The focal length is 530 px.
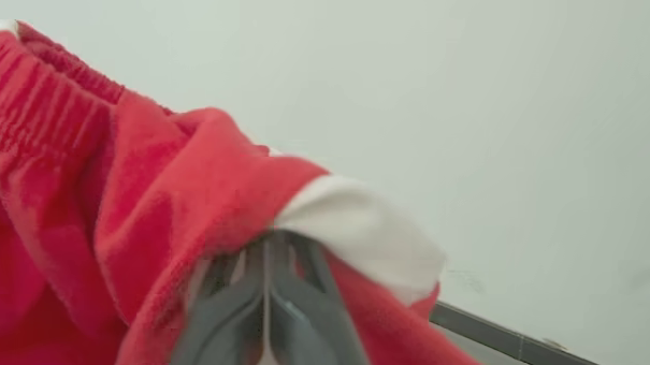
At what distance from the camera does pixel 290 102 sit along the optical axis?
0.695 m

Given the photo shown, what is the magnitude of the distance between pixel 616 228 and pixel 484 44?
19.6 centimetres

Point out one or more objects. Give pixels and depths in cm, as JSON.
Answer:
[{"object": "shorts", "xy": [40, 229], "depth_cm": 10.2}]

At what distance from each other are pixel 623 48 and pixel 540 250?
0.713ft

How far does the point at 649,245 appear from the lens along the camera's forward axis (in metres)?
0.490

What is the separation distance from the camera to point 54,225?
10.4cm

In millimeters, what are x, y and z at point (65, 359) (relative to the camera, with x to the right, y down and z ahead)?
(-59, 41, 114)

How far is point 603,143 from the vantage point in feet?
1.548

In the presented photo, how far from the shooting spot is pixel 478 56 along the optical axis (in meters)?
0.503

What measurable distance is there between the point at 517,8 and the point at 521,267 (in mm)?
270

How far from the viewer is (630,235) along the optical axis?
0.496 m

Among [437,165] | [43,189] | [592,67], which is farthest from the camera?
[437,165]

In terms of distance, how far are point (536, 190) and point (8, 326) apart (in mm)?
503

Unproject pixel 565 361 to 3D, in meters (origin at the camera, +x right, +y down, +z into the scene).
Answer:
(0.258, 0.194, 0.617)

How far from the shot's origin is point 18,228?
102mm

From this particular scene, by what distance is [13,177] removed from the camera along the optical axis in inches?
4.01

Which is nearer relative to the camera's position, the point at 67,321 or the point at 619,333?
the point at 67,321
